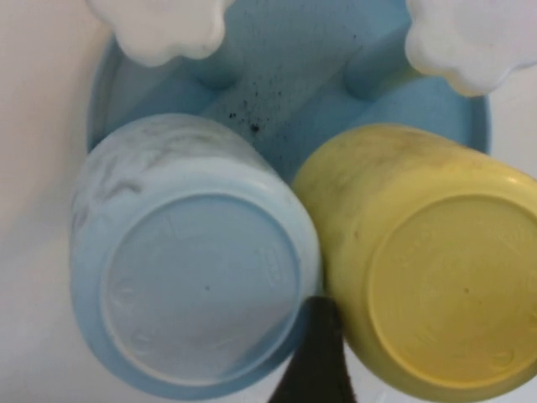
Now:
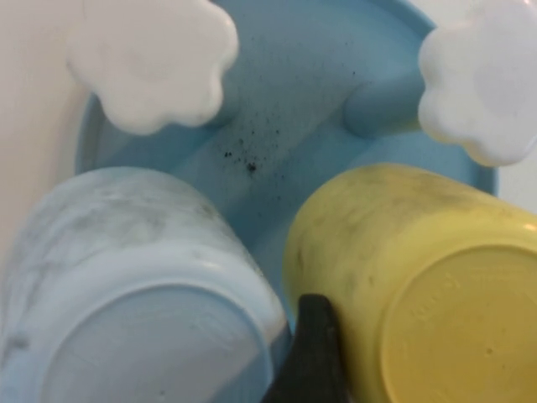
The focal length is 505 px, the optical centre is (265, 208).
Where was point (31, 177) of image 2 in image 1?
[48, 145]
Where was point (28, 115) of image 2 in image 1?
[44, 86]
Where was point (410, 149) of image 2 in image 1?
[402, 117]
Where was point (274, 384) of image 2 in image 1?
on the gripper
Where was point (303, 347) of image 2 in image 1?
on the gripper
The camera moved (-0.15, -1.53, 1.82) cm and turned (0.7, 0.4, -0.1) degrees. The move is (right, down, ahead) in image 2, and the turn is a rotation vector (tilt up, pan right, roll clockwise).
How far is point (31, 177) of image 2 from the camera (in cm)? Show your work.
Match in image 1: (48, 145)
Lens distortion: small
With the camera's turn undone = (48, 145) rotated by (-0.7, -0.4, 0.1) degrees = (44, 151)
Shift in y = 151 - 177 = -26 px
Pixels from centre = 151 - 208 = -57 px
Depth = (focal length * move down - pixels from centre * move ahead) / shift = (505 * (-1.53) - (-57) * 1.82) / (-26) = (-772.65 - (-103.74)) / (-26) = -668.91 / (-26) = 25.7 cm
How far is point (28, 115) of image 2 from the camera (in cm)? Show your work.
Match in image 1: (44, 86)
Lens distortion: small
With the camera's turn undone = (44, 86) rotated by (-0.7, -0.4, 0.1) degrees = (41, 92)
Shift in y = 92 - 115 = -23 px
Pixels from centre = 92 - 208 = -116 px
Depth = (focal length * move down - pixels from centre * move ahead) / shift = (505 * (-1.53) - (-116) * 1.82) / (-23) = (-772.65 - (-211.12)) / (-23) = -561.53 / (-23) = 24.4 cm
